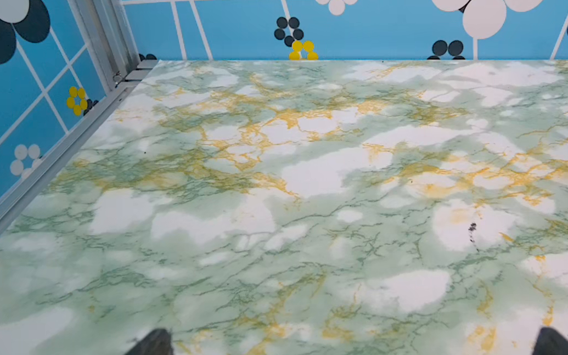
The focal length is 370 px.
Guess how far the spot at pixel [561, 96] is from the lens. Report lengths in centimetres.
About 34 centimetres.
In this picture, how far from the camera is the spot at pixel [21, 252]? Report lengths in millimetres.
The depth is 284 millimetres.
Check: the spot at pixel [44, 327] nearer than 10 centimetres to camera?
No.
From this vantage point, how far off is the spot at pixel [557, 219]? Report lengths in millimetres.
234 millimetres or so.
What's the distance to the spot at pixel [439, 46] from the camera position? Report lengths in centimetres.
45 centimetres.
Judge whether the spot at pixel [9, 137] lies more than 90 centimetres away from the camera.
No.
